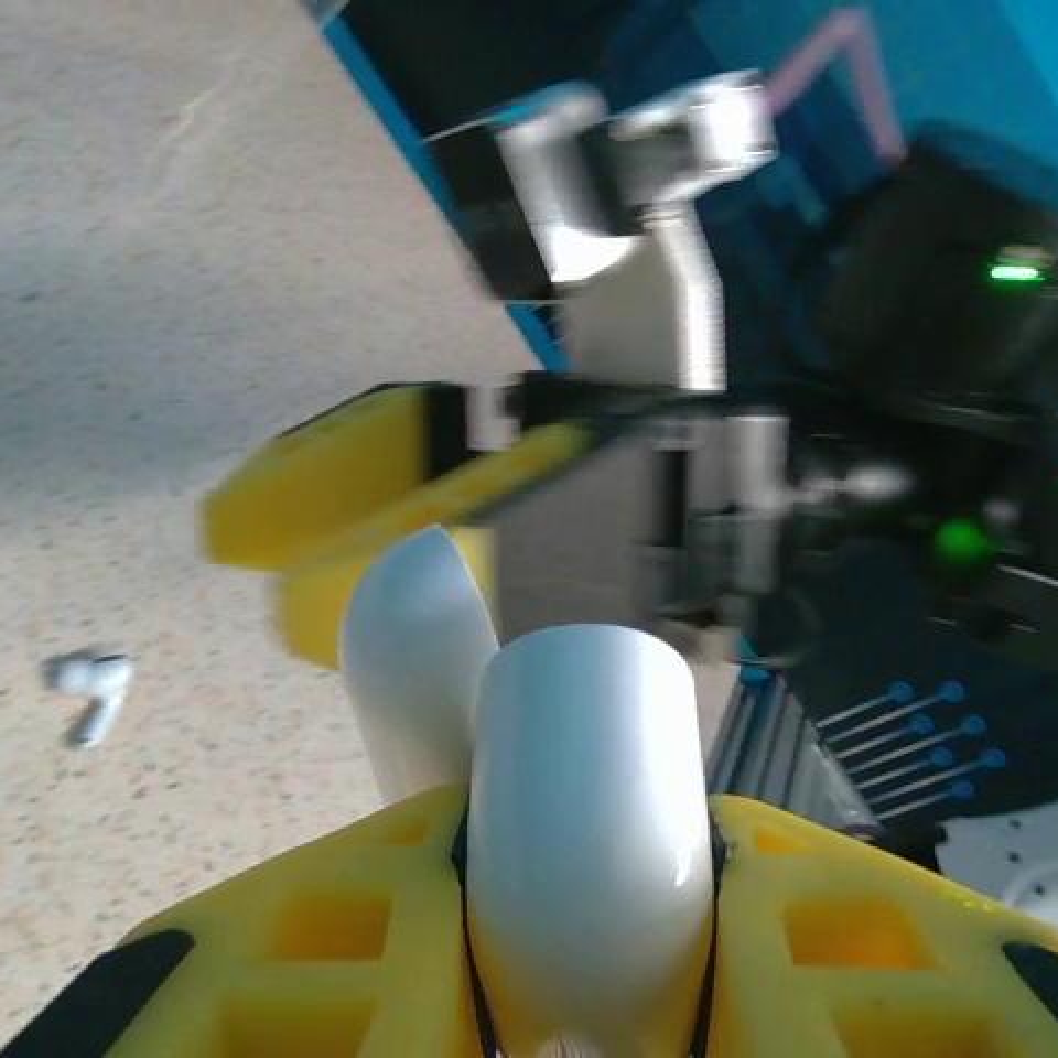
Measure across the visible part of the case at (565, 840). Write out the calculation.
Real size ≈ 2.1 cm
Edge pixels: (466, 840), (713, 840)
Apparent size = 713 - 466 = 247 px
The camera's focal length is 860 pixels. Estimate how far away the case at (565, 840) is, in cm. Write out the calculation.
Distance = focal length · real size / apparent size = 860 · 2.1 / 247 = 7.3 cm
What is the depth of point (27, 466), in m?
0.314
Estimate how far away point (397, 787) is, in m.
0.102
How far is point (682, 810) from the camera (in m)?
0.070
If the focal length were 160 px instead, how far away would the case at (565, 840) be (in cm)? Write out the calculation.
Distance = focal length · real size / apparent size = 160 · 2.1 / 247 = 1.4 cm
